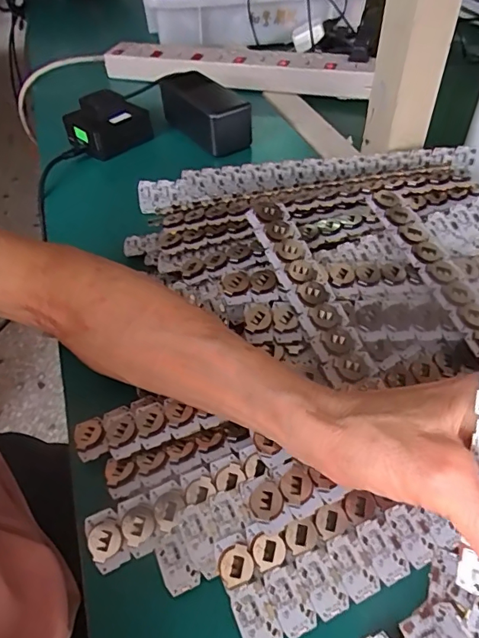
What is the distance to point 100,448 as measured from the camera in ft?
0.939

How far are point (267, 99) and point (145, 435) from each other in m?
0.518

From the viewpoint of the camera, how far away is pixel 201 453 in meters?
0.278

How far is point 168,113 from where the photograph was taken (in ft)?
1.911

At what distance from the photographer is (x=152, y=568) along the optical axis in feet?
0.816

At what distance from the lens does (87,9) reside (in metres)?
1.070

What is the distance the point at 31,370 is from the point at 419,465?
50.23 inches

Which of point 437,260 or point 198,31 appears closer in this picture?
point 437,260

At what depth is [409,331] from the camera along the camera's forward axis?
0.306 meters

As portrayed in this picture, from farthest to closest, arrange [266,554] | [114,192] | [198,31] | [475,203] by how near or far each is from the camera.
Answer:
1. [198,31]
2. [114,192]
3. [475,203]
4. [266,554]

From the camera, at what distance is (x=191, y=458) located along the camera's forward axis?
27.8 centimetres

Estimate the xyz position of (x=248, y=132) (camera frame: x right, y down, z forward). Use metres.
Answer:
(0.010, -0.208, 0.526)

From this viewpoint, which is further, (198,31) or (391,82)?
(198,31)

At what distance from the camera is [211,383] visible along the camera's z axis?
25.9 cm

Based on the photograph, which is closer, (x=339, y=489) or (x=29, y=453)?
(x=339, y=489)

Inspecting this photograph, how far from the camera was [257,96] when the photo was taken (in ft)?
2.081

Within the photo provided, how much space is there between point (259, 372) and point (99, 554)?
12.9 cm

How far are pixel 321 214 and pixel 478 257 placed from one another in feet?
0.399

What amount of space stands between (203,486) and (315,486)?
0.062 meters

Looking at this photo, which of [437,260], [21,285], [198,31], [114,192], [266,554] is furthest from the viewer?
[198,31]

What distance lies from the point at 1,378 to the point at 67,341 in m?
1.099

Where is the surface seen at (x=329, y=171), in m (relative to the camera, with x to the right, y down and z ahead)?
(0.080, -0.131, 0.422)

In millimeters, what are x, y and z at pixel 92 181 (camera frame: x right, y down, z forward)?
(-177, -165, 569)
